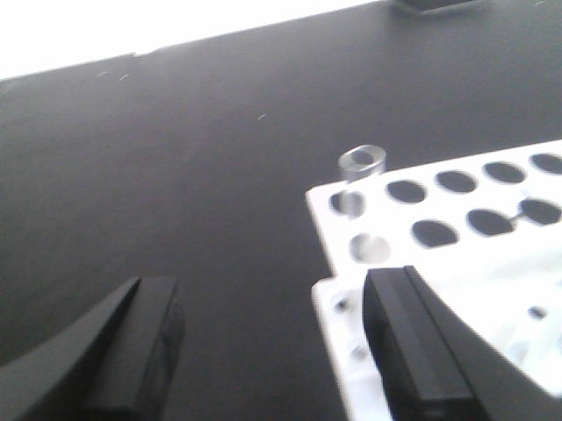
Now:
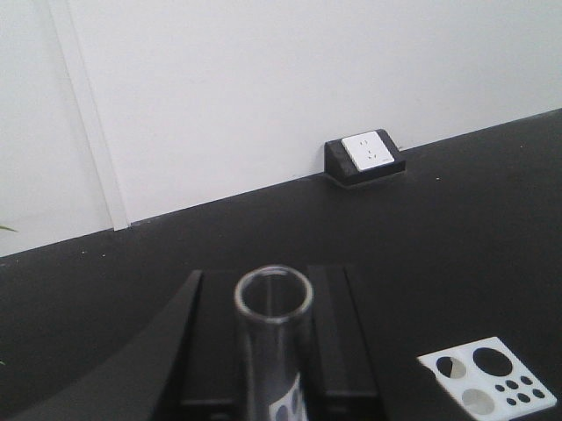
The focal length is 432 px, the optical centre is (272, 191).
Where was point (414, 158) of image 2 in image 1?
out of view
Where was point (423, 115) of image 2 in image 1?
out of view
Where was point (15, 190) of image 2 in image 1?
out of view
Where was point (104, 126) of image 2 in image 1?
out of view
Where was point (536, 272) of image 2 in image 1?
out of view
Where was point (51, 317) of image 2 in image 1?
[61, 134]
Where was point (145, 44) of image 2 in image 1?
out of view
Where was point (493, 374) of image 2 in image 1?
out of view
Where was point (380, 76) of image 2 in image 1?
out of view
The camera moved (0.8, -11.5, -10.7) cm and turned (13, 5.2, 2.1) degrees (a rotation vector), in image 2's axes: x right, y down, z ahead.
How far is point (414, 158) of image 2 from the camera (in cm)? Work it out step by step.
In image 1: out of view, so can't triangulate
Depth by eye ~ 95.7 cm
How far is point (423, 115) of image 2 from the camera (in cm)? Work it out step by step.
In image 1: out of view, so can't triangulate
Depth by eye ~ 98.6 cm
